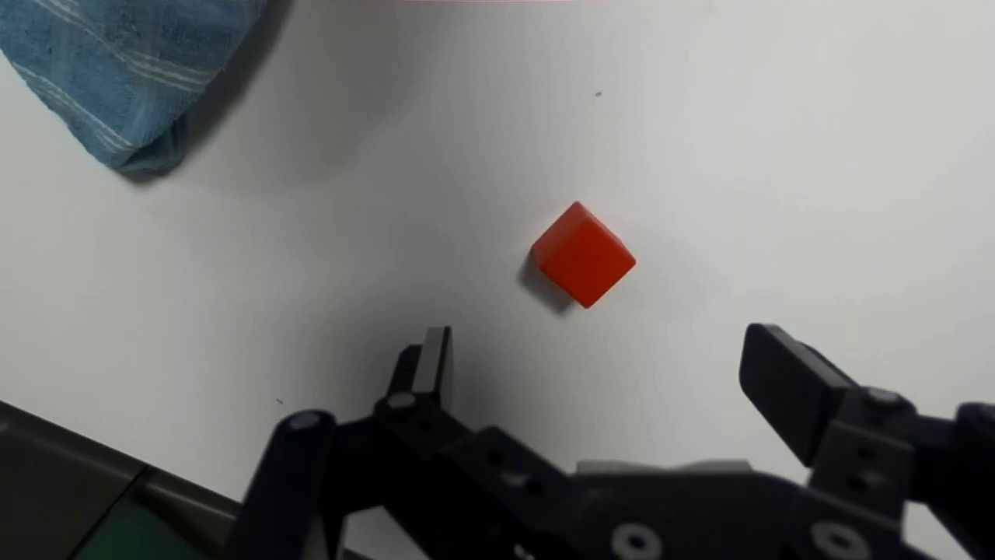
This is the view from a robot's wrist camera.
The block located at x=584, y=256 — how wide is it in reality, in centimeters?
Looks like 6.3 centimeters.
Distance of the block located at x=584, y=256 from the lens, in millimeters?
It's about 366 millimeters away.
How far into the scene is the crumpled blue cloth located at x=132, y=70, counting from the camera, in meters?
Somewhere near 0.313 meters.
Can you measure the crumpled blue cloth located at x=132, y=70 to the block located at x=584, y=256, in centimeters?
Straight line: 30.0 centimeters.
